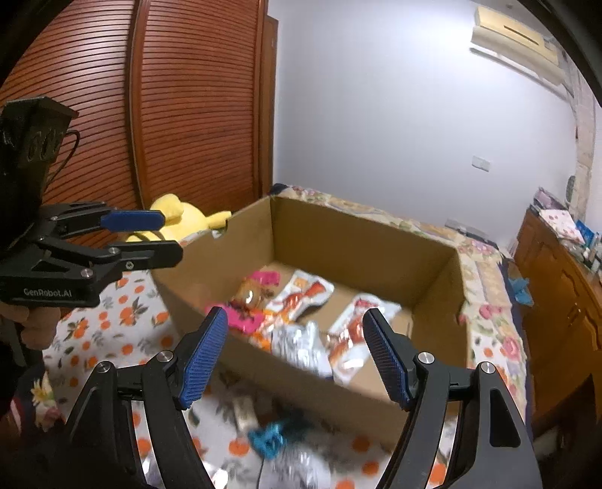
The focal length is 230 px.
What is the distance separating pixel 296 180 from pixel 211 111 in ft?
4.822

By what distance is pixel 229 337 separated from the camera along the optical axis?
0.163m

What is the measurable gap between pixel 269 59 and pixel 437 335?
2247 mm

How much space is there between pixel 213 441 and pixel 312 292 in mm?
241

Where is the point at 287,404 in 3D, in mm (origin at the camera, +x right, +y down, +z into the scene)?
(-8, 166, 207)

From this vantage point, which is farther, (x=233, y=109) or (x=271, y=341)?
(x=233, y=109)

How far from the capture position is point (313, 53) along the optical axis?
4.873ft

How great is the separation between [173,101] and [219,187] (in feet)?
1.618

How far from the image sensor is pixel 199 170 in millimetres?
919

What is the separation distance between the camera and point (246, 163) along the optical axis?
1.182 metres

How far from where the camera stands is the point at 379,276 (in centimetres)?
33.8

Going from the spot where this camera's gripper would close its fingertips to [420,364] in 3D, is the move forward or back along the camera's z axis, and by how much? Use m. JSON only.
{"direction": "back", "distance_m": 0.062}

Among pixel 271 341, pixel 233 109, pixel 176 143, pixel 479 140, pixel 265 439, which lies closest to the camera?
pixel 265 439

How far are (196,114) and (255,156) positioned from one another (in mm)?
479

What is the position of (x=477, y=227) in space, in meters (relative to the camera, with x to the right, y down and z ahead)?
(1.621, -0.192, 1.586)

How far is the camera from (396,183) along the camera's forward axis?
1801 millimetres

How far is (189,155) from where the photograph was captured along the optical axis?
33.04 inches

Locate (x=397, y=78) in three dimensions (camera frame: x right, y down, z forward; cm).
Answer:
(80.9, -134.6, 132.6)

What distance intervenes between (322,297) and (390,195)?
1.839 metres

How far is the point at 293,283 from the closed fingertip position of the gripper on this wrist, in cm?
23.0

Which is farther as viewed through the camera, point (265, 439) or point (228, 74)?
point (228, 74)

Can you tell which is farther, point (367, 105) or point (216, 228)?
point (367, 105)

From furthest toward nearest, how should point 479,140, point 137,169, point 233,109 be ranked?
1. point 479,140
2. point 233,109
3. point 137,169

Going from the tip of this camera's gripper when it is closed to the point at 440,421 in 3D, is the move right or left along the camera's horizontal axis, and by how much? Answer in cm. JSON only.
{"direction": "right", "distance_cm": 3.9}

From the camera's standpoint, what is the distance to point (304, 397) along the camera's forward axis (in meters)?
0.165

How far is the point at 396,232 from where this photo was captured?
297mm

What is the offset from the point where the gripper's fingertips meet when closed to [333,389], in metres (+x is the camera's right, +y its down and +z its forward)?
(0.024, 0.055, 0.001)
